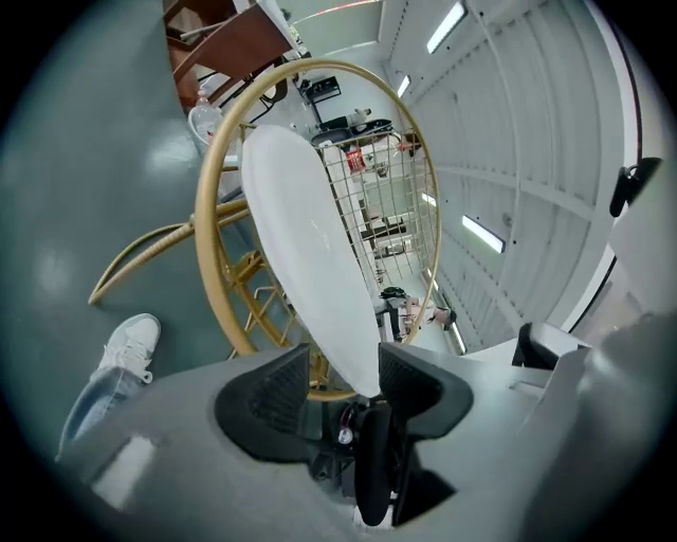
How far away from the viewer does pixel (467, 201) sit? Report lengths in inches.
Roughly 106.7 in.
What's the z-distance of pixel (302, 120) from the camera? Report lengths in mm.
About 2611 mm from the camera.
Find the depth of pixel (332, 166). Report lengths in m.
0.444 m or so.
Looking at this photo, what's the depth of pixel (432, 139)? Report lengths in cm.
That's 305.7 cm.
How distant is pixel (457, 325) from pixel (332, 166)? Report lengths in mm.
Close to 5469 mm.
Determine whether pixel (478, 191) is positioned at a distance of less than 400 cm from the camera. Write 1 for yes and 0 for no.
1
